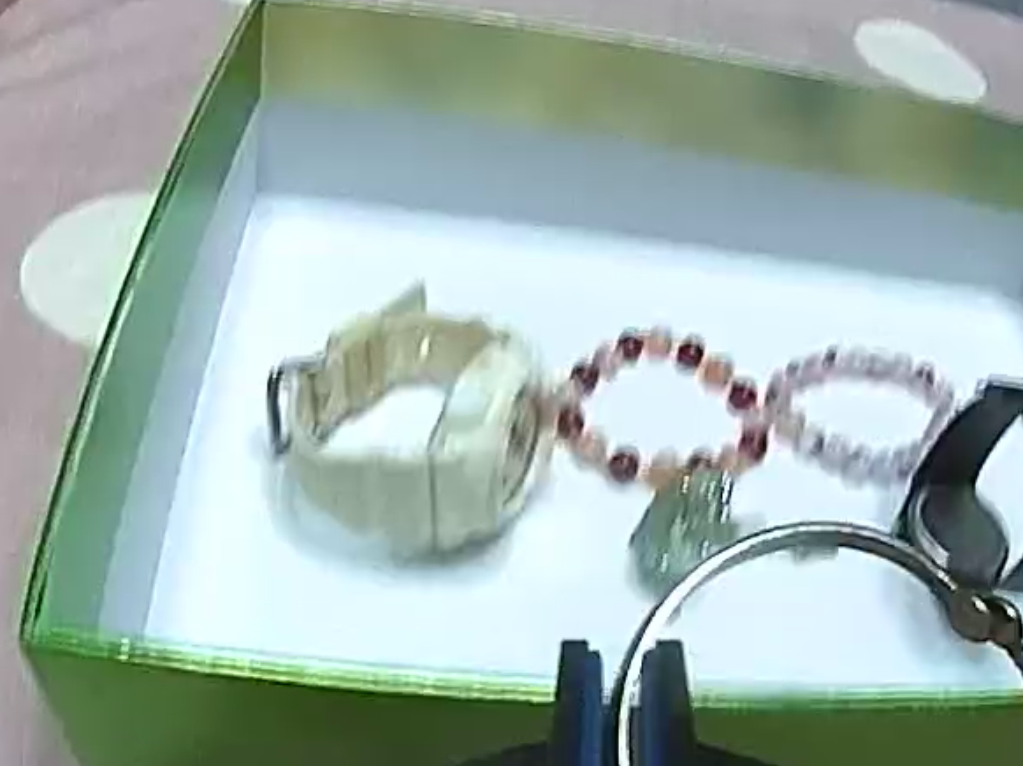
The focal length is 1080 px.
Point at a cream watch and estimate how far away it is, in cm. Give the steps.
Location: (433, 498)
Edges: (309, 498), (534, 358)
Size in pixels = sqrt((534 - 309)^2 + (498 - 358)^2) = 265 px
Real size ≈ 6.0 cm
Distance = focal length * real size / size in pixels = 1080 * 6.0 / 265 = 24.5 cm
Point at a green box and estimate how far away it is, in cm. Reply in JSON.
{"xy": [188, 737], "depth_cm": 15.9}
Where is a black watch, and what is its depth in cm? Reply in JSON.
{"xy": [950, 522], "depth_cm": 28.3}
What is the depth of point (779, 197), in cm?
33.9
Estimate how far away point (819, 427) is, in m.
0.31
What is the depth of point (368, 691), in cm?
14.9
